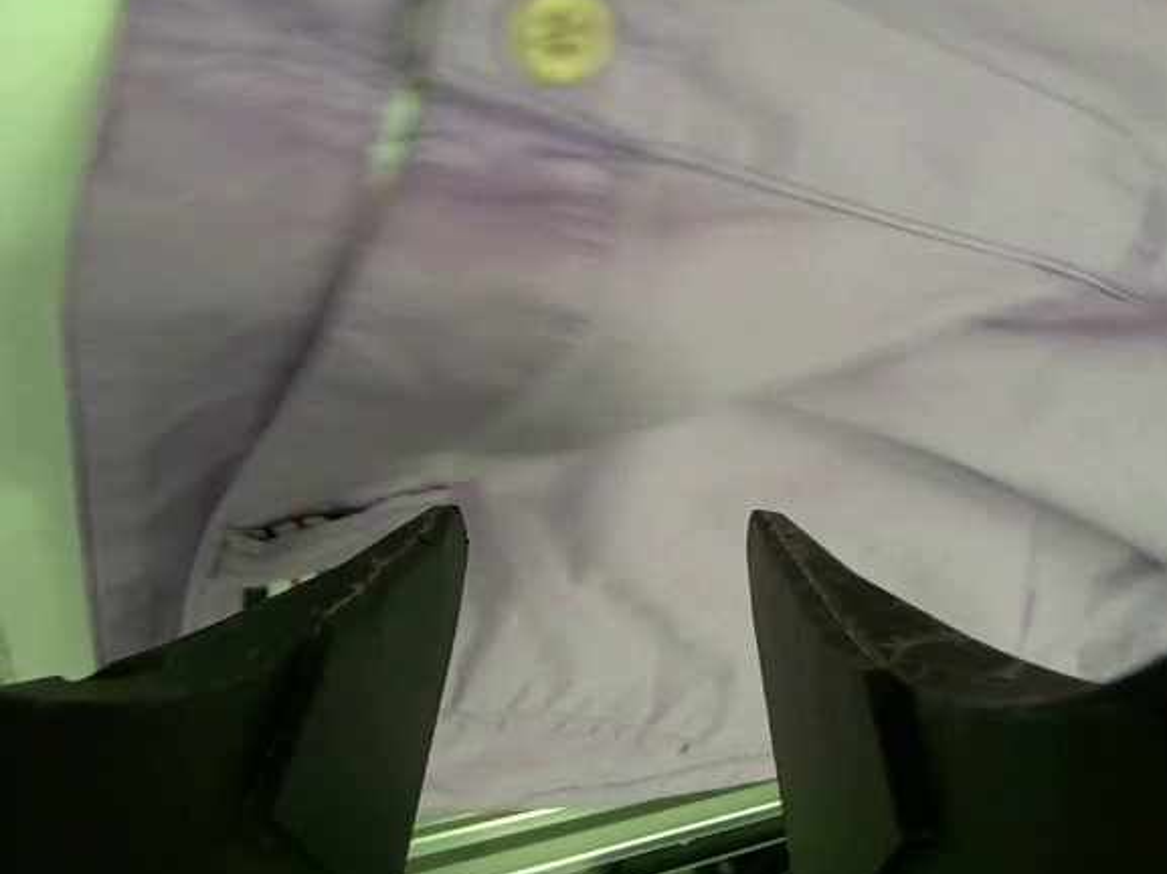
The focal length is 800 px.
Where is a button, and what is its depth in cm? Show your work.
Position in the image: (563, 31)
Edges: (510, 33), (613, 33)
Span in the image = 613 - 510 = 103 px
Physical span ~ 2.0 cm
Distance = focal length * physical span / span in the image = 800 * 2.0 / 103 = 15.5 cm
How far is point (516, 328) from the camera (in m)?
0.176
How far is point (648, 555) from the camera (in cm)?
22.3
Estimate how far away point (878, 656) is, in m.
0.080
